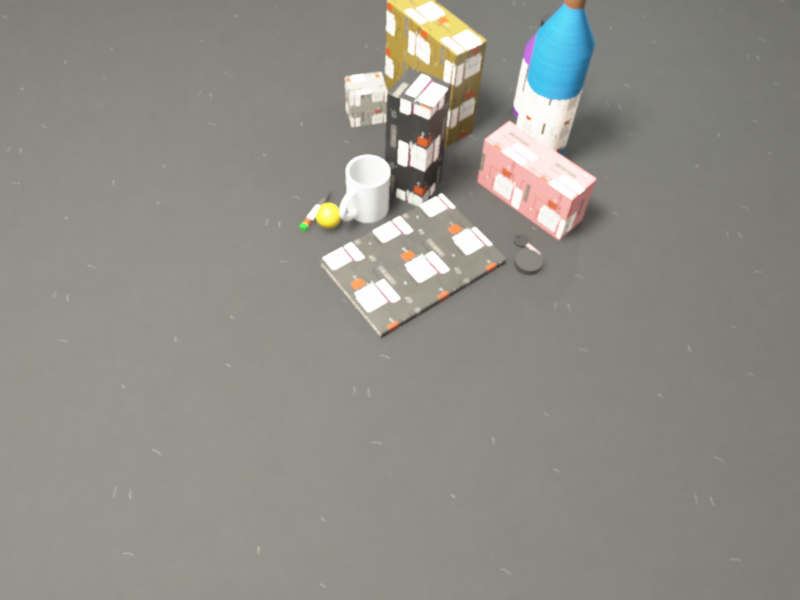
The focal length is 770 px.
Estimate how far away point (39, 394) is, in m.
1.049
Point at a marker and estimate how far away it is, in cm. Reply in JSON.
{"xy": [313, 213], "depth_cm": 123.3}
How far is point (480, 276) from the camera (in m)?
1.179
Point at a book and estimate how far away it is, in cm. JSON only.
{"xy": [411, 264], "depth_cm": 118.0}
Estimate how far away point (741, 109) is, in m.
1.424
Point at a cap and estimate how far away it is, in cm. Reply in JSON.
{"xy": [528, 262], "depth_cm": 119.1}
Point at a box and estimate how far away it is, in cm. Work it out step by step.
Pixel: (535, 180)
Edge pixels: (484, 147), (583, 213)
Size in the image = √((583 − 484)² + (213 − 147)²) = 119 px
Physical size ≈ 18.9 cm
Depth = focal length × physical size ÷ size in the image = 770 × 18.9 ÷ 119 = 122.3 cm
